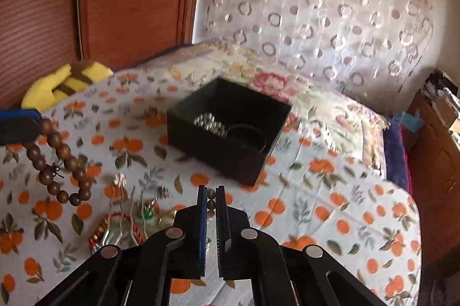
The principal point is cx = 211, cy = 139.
Estimate the offset from the camera to the yellow plush toy in cm, expressed along x right, y down, z forward. Answer: (-42.1, -19.0, 51.0)
